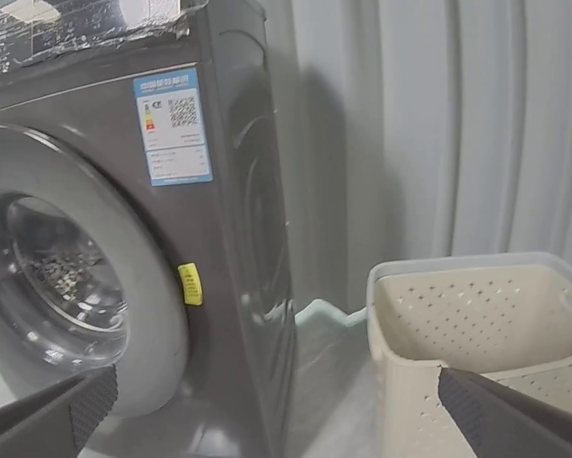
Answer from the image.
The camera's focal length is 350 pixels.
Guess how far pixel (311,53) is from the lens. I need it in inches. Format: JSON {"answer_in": 29.9}
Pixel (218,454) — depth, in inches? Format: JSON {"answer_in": 21.5}
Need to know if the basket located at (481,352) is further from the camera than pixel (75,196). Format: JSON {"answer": true}
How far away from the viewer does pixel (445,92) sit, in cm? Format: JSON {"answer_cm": 76.3}
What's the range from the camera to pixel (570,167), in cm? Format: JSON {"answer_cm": 78.8}
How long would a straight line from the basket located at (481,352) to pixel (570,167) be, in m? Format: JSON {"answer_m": 0.570}
